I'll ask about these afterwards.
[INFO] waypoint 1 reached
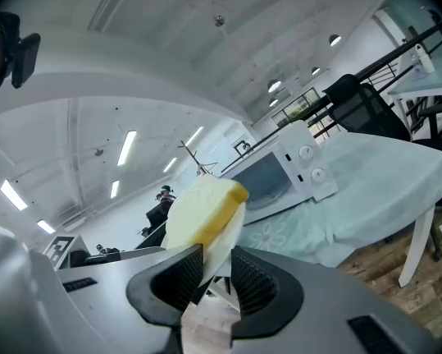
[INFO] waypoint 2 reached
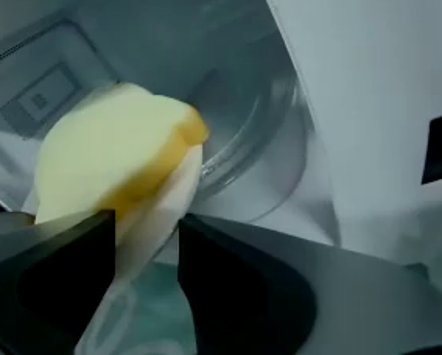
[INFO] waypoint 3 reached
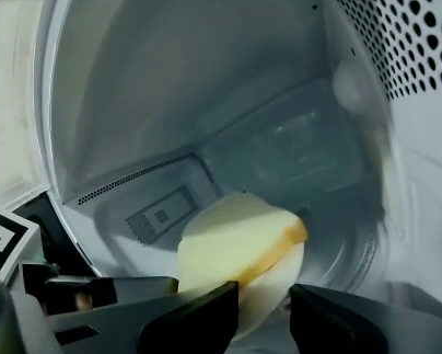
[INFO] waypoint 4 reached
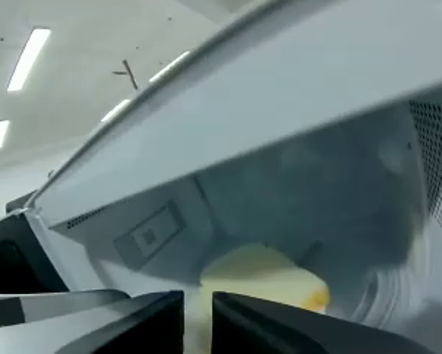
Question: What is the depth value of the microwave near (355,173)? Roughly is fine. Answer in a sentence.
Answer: In camera coordinates, the microwave near (355,173) has a depth of 0.3 m.

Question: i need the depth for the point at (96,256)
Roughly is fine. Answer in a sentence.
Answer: The estimated depth of the point at (96,256) from the camera is 0.2 m.

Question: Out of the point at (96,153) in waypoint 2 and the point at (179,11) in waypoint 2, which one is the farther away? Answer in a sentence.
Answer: Looking at the point at (96,153) in waypoint 2 and the point at (179,11) in waypoint 2, the one further back is the point at (179,11) in waypoint 2.

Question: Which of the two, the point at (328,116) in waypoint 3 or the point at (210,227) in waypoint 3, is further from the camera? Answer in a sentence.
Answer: Depth comparison of the point at (328,116) in waypoint 3 and the point at (210,227) in waypoint 3: the farther is the point at (328,116) in waypoint 3.

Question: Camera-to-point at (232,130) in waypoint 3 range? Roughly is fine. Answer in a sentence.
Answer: The point at (232,130) in waypoint 3 appears at a camera distance of 0.3 m.

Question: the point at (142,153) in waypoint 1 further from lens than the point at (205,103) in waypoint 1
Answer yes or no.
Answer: Yes

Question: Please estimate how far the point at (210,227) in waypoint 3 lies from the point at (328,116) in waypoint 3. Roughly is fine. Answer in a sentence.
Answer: From the point at (210,227) in waypoint 3 to the point at (328,116) in waypoint 3 it is 0.2 m.

